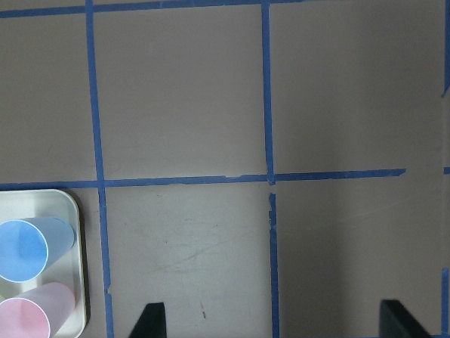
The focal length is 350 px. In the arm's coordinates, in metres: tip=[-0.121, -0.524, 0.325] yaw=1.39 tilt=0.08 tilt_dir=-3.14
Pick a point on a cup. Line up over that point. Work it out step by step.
Cup: at (32, 315)
Going straight down, the gripper lands at: (258, 215)
Error right in the image ≈ -0.301 m
Error up in the image ≈ -0.120 m
Image right, in the arm's axes = (cos(yaw), sin(yaw)) = (cos(1.39), sin(1.39)) = (0.180, 0.984)
Image up, in the arm's axes = (-sin(yaw), cos(yaw)) = (-0.984, 0.180)
Move = error right × image right + error up × image up = -0.301 × (0.180, 0.984) + (-0.120) × (-0.984, 0.180) = (0.064, -0.318) m
New position = tip + move = (-0.121, -0.524) + (0.064, -0.318) = (-0.057, -0.842) m
Distance to move = √(0.064² + (-0.318)²) = 0.324 m
Already lined up (within 0.02 m)? 0.324 ≥ 0.02, so no
